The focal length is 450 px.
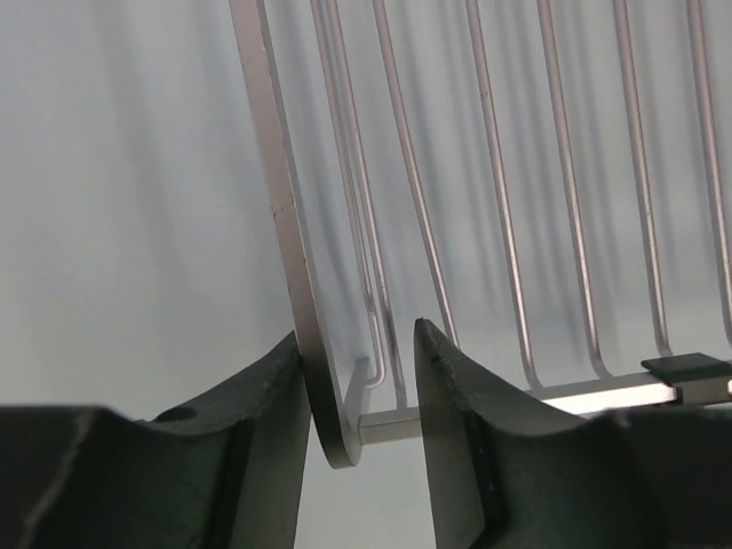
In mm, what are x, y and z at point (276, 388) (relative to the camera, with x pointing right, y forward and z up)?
(-21, 99, -24)

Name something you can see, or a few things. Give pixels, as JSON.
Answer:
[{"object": "side rail", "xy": [276, 206]}]

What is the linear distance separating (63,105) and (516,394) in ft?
0.752

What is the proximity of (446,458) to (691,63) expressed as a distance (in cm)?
20.2

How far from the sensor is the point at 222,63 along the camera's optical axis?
0.195 metres

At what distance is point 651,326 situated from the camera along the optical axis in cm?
19.4

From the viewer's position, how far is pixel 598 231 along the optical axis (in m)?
0.191

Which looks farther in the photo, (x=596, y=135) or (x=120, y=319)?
(x=120, y=319)

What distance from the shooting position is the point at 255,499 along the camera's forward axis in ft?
0.288

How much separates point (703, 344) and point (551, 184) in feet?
0.319

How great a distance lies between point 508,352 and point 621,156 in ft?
0.318

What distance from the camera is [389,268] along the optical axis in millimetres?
199

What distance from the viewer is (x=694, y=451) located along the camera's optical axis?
3.0cm

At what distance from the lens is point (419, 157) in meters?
0.193

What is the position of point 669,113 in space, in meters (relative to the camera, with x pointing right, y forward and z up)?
(0.125, 0.184, 0.068)

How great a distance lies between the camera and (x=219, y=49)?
195 millimetres

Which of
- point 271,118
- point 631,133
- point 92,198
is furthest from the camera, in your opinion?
point 92,198
